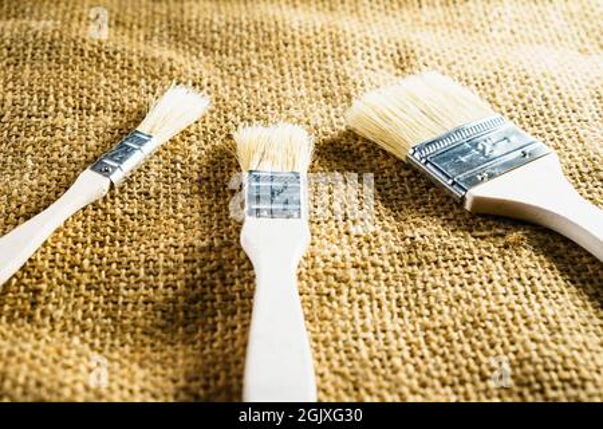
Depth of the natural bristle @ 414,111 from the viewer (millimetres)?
470 millimetres
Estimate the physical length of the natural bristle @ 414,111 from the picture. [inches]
2.2 inches
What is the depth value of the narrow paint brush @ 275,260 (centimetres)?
40.8 centimetres
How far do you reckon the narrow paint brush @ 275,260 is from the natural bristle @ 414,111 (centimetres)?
10.0 centimetres
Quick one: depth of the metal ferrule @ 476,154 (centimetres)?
45.0 centimetres
